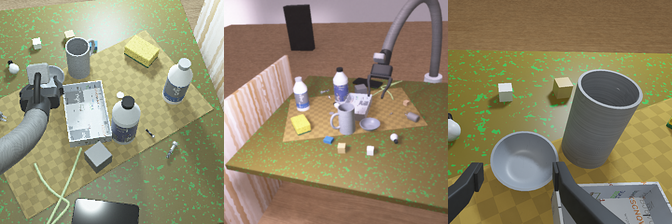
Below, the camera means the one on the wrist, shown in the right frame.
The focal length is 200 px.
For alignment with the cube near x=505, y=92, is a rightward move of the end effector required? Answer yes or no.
No
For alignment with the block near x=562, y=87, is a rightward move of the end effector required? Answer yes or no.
Yes
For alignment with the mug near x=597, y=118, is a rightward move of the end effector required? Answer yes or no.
Yes
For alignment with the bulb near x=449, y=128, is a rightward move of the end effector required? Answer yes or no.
No
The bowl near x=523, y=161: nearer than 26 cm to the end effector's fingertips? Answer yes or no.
Yes
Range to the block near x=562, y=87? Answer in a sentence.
The block near x=562, y=87 sits about 34.4 cm away.
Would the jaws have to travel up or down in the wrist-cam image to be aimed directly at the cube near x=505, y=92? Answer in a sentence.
Head up to aim at the cube near x=505, y=92.
